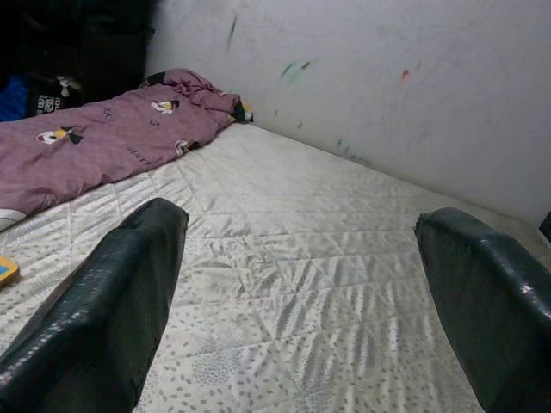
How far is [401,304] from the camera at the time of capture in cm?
73.5

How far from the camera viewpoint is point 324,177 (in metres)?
1.227

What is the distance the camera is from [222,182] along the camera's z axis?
1000 millimetres

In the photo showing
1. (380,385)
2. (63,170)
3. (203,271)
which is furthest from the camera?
(63,170)

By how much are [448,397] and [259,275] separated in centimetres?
37.8

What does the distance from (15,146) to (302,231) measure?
2.410ft

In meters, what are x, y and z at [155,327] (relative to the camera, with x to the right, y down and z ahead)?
(-0.028, 0.029, 0.081)

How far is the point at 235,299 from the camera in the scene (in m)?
0.625

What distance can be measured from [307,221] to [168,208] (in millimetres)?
850

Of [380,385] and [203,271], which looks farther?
[203,271]

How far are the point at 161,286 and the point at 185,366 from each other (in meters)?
0.471

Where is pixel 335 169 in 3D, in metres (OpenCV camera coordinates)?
(0.227, -0.125, 1.320)

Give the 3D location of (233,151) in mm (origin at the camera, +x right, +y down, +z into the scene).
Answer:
(-145, -182, 1227)

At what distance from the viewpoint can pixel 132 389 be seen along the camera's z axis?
0.070 metres

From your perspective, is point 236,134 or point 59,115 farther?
point 236,134

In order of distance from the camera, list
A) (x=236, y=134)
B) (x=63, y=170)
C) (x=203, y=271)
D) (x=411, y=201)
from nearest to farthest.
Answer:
(x=203, y=271) → (x=63, y=170) → (x=411, y=201) → (x=236, y=134)

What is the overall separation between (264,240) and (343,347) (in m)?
0.299

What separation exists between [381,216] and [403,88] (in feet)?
1.837

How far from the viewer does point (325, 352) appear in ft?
1.883

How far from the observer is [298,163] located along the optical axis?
4.190ft

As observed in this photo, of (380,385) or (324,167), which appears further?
(324,167)

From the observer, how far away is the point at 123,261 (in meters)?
0.065

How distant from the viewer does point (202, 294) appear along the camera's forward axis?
2.019 feet
